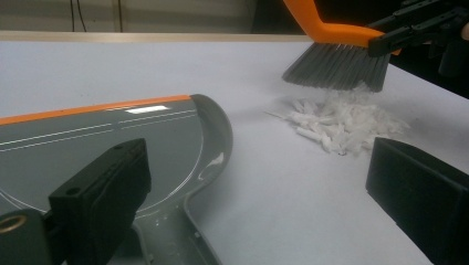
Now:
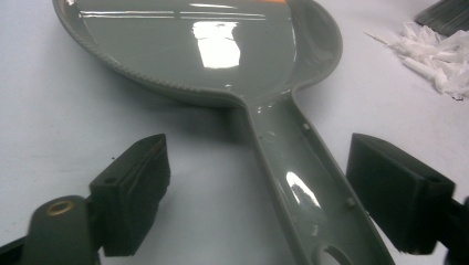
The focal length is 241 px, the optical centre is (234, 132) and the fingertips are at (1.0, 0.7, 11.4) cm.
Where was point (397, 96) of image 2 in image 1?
[295, 164]
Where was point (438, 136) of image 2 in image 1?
[331, 193]
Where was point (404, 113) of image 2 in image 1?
[302, 178]
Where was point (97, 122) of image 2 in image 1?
out of view
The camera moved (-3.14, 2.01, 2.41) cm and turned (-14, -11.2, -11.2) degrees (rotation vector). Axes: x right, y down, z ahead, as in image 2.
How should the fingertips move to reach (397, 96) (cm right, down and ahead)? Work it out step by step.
Match in image 1: (295, 164)
Lens distortion: small
Corrected for the turn = (295, 164) rotated by (14, 11.2, 11.2) degrees = (345, 122)
Disparity in x = 345 - 397 = -52 px
Pixels from centre = 345 - 234 = 111 px
Depth = (focal length * move right - pixels from centre * move ahead) / disparity = (241 * (-3.14) - 111 * 2.41) / (-52) = (-756.74 - 267.51) / (-52) = -1024.25 / (-52) = 19.7 cm
Right of the camera: about 13.5 cm
Down from the camera: about -3.0 cm
Offset = (right, down, depth) - fingertips = (13.5, -3.0, 19.7) - (1.0, 0.7, 11.4) = (12.5, -3.7, 8.3) cm
Between the fingers? no
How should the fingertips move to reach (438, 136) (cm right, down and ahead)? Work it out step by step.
Match in image 1: (331, 193)
Lens distortion: small
Corrected for the turn = (331, 193) rotated by (14, 11.2, 11.2) degrees = (376, 159)
Disparity in x = 376 - 438 = -62 px
Pixels from centre = 376 - 234 = 142 px
Depth = (focal length * move right - pixels from centre * move ahead) / disparity = (241 * (-3.14) - 142 * 2.41) / (-62) = (-756.74 - 342.22) / (-62) = -1098.96 / (-62) = 17.7 cm
Right of the camera: about 15.2 cm
Down from the camera: about 0.3 cm
Offset = (right, down, depth) - fingertips = (15.2, 0.3, 17.7) - (1.0, 0.7, 11.4) = (14.2, -0.4, 6.3) cm
Between the fingers? no
